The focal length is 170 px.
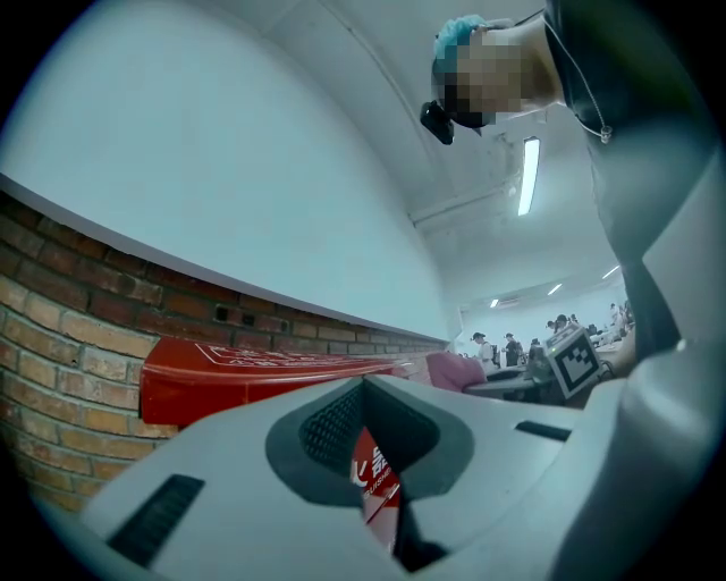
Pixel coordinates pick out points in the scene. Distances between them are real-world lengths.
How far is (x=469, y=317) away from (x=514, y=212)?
7.476 ft

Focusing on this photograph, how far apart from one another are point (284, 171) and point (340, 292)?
460 mm

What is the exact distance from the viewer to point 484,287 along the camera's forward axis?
275.7 centimetres

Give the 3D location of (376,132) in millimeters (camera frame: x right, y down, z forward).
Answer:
(111, -1469, 1250)

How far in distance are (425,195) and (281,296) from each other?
2161mm

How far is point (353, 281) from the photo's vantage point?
68.3 centimetres

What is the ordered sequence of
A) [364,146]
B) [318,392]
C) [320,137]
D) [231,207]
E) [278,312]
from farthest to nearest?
[364,146] > [320,137] > [278,312] > [231,207] > [318,392]

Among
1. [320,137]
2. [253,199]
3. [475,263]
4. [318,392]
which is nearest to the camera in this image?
[318,392]

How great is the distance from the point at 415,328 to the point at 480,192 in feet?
5.84

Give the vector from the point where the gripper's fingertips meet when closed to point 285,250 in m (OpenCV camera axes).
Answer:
(-0.222, -0.163, 0.326)

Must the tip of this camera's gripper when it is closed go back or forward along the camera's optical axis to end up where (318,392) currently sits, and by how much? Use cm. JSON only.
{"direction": "back", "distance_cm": 2.2}

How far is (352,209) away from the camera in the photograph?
80.8 cm

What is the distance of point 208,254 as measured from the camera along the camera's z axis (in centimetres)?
26.5

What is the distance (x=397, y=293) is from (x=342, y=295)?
55.0 cm

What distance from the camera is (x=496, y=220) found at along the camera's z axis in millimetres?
2233

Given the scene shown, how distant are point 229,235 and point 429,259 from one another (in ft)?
8.12

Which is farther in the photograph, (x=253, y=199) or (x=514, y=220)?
(x=514, y=220)

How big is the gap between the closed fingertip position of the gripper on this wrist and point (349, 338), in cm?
69.6

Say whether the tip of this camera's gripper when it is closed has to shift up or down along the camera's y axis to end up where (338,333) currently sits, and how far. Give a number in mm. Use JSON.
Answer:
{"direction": "down", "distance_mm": 132}

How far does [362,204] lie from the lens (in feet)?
3.02

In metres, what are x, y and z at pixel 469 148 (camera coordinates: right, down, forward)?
(1.097, -1.492, 1.313)

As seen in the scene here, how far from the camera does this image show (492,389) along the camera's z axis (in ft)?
0.58

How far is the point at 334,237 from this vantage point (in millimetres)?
636

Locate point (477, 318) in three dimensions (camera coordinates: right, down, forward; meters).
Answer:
(2.466, 0.611, 3.325)

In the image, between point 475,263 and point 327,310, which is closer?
point 327,310

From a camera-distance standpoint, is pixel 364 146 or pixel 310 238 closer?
pixel 310 238

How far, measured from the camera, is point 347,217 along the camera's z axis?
756 millimetres
